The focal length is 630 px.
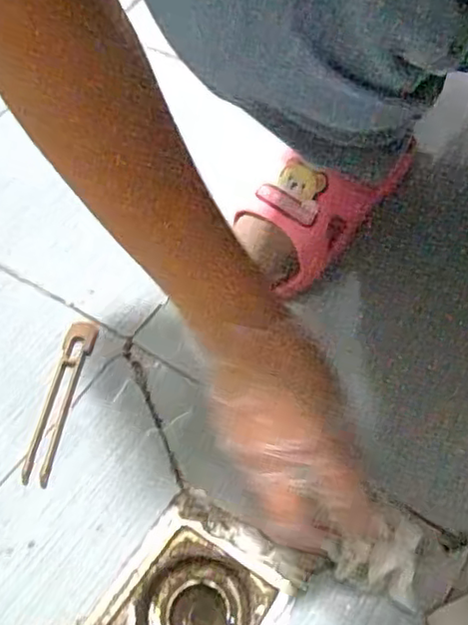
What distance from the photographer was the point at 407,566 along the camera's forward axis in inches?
14.58

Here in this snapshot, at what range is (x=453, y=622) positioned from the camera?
37.1cm

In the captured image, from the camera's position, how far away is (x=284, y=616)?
1.282ft

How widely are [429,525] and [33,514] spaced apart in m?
0.278

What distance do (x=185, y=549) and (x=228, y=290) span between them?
19.1cm

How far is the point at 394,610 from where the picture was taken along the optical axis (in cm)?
37.9

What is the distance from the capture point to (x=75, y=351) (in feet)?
1.709

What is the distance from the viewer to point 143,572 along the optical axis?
1.380ft

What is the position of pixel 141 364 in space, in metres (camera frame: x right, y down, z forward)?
(-0.072, 0.043, 0.508)

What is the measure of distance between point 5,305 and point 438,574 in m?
0.411

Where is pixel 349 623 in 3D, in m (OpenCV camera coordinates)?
(0.073, 0.197, 0.381)

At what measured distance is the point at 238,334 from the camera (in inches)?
14.05

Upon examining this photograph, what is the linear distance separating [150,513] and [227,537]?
2.27 inches

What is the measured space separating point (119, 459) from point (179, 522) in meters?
0.068

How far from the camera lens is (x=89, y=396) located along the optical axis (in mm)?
501

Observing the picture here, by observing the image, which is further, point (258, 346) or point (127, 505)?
point (127, 505)

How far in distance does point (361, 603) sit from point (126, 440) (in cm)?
20.6

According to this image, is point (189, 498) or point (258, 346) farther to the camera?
point (189, 498)

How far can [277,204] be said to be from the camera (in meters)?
0.524

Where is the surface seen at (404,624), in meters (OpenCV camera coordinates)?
(0.107, 0.196, 0.373)
